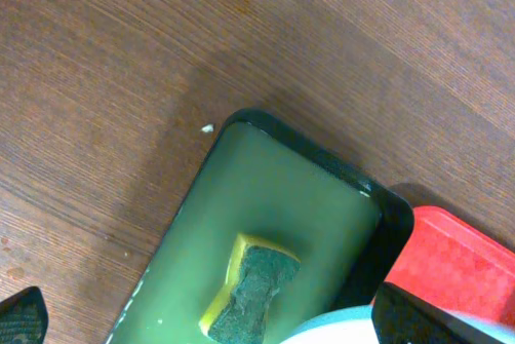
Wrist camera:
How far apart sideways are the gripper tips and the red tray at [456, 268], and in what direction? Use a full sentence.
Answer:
To be in line with the red tray, the fingertips should slide 25.4 cm to the right.
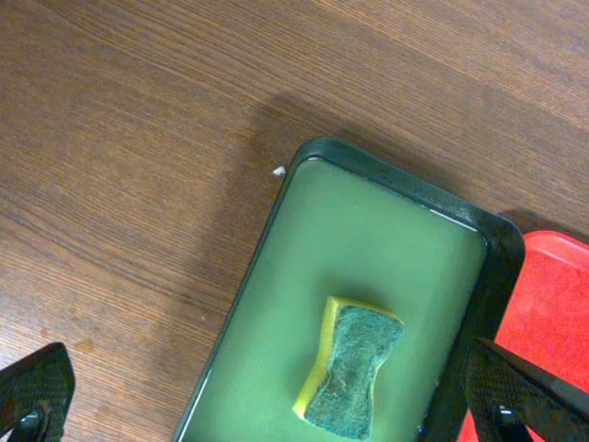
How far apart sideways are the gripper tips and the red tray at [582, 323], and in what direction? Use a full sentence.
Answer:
To be in line with the red tray, the fingertips should slide 26.4 cm to the right.
